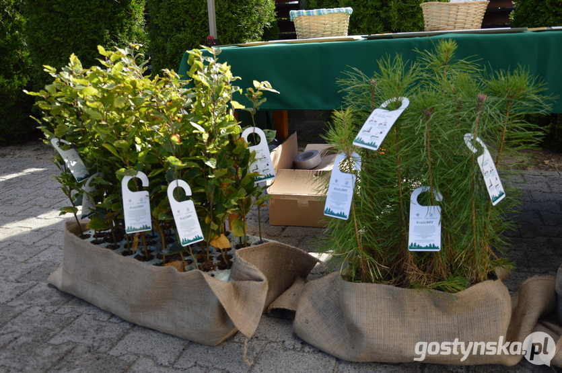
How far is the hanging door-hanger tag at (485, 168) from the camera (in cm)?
136.9
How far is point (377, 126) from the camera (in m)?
1.38
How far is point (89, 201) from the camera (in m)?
1.96
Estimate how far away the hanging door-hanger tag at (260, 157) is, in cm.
192.6
